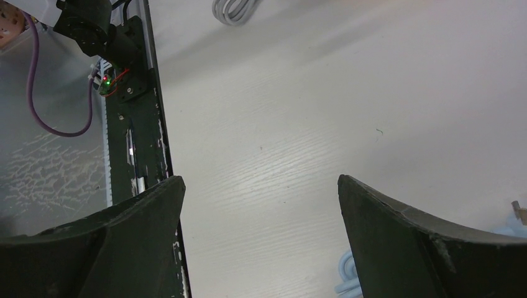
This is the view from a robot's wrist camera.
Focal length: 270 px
Question: Is the point at (x=133, y=124) on the left or right of the gripper as seen in the photo?
Answer: left

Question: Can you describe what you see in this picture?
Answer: Two dark gripper fingers reach over a pale, mostly bare surface, with a coiled grey cable at the top, a light blue cord at the lower right, and a dark strip with mechanical parts and a purple cable on the left.

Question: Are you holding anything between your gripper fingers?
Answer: No, nothing is between them.

Question: The point at (x=133, y=124): still ahead of the fingertips after they advance 20 inches in the direction they face? (yes/no)
Answer: no

